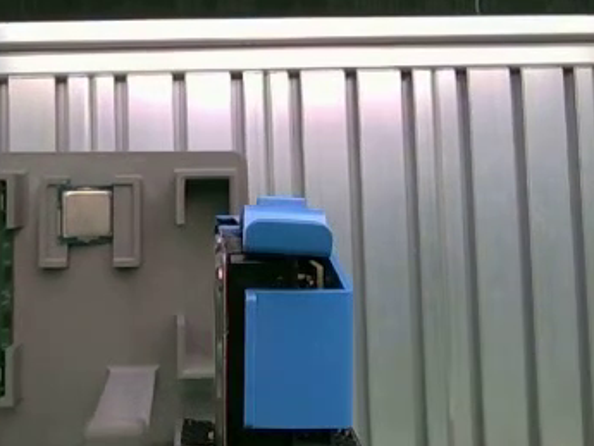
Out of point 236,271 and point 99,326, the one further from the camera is point 99,326.
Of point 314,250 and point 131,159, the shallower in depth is point 314,250.
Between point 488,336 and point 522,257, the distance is six centimetres.
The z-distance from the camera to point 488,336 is forty-nine centimetres.
